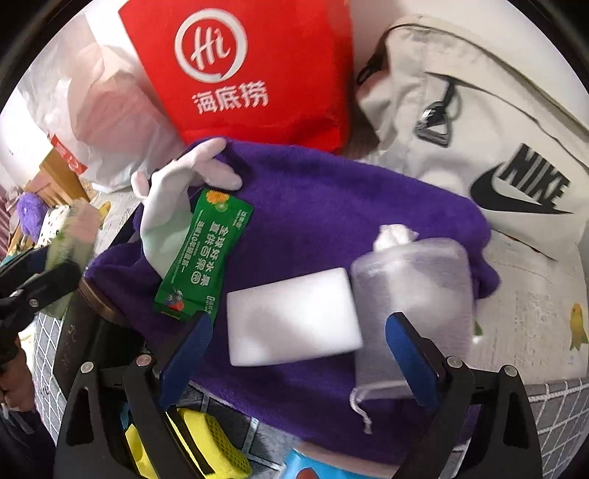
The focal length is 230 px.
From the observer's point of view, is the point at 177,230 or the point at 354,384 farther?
the point at 177,230

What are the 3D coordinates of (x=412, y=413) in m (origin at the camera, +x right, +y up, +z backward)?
(0.073, -0.105, -0.105)

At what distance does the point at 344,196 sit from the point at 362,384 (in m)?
0.160

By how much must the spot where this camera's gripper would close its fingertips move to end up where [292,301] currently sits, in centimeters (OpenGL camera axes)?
(-0.5, 0.6, -0.5)

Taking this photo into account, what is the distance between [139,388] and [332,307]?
0.349 ft

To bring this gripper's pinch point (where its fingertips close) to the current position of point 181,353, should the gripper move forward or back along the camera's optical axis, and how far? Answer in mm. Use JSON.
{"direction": "back", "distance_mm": 55}

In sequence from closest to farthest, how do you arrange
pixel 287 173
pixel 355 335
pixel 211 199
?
1. pixel 355 335
2. pixel 211 199
3. pixel 287 173

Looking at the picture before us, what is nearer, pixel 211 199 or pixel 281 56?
pixel 281 56

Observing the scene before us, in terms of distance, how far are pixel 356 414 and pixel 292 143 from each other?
0.251m

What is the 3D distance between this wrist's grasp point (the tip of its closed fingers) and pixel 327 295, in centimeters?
1.9

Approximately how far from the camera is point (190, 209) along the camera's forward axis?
0.732 ft

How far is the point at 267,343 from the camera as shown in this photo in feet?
0.412

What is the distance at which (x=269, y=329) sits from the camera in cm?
12.9

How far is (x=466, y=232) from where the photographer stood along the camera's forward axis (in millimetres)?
146

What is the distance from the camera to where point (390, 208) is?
0.188 meters

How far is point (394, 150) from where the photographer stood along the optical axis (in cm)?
18.3

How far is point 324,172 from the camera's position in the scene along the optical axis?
8.14 inches

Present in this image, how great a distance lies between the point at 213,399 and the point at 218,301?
0.267 ft

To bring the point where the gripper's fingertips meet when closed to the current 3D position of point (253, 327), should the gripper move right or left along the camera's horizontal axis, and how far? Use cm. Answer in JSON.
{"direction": "left", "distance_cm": 2.9}

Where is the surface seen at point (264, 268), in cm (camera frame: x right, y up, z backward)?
(-2.9, -1.4, -18.6)

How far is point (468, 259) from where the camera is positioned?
132mm

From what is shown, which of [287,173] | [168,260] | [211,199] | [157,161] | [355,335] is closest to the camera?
[355,335]

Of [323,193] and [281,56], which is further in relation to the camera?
[323,193]

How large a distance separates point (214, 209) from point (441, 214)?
203 millimetres

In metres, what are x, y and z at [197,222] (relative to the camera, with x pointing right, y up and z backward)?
(-0.091, 0.026, -0.189)

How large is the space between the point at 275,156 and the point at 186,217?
112 mm

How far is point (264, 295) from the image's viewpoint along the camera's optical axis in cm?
13.9
